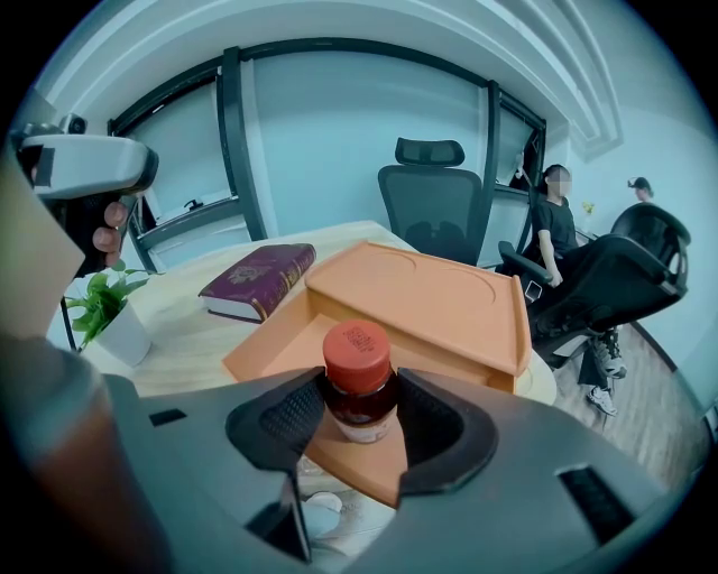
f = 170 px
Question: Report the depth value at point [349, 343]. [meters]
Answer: Somewhere near 0.092 meters.

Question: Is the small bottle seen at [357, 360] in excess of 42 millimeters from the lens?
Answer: yes

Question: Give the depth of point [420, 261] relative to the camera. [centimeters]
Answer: Its depth is about 23.5 centimeters.

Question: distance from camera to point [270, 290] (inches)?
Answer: Roughly 10.3 inches from the viewpoint.

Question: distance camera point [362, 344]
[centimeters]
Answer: Somewhere near 9.1 centimeters.

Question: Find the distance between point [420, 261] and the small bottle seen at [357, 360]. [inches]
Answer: It comes to 7.5 inches.

